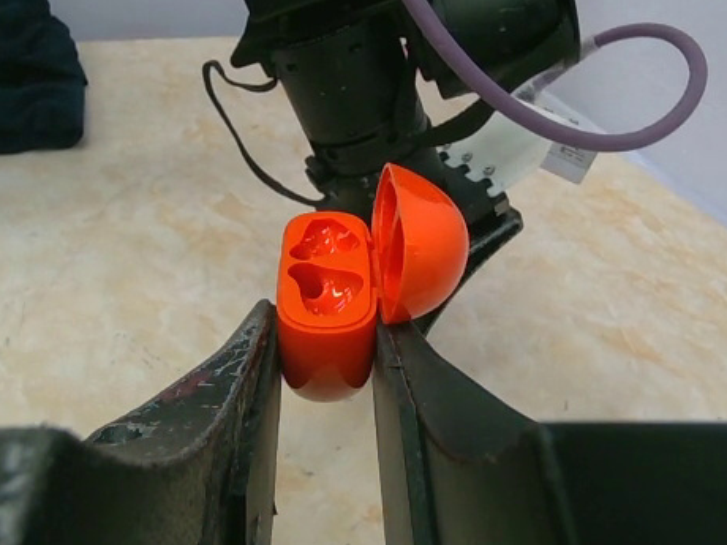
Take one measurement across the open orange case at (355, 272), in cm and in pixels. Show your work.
True size: about 4.7 cm
Edges: (280, 351), (437, 188)
Apparent size = sqrt((437 - 280)^2 + (351 - 188)^2) = 226 px
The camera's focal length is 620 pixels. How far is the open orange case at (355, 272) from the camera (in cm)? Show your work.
Depth = focal length * true size / apparent size = 620 * 4.7 / 226 = 12.9 cm
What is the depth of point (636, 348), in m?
0.449
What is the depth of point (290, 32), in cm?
24.3
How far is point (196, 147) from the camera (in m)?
0.544
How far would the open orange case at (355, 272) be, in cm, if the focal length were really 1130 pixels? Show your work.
Depth = focal length * true size / apparent size = 1130 * 4.7 / 226 = 23.5 cm
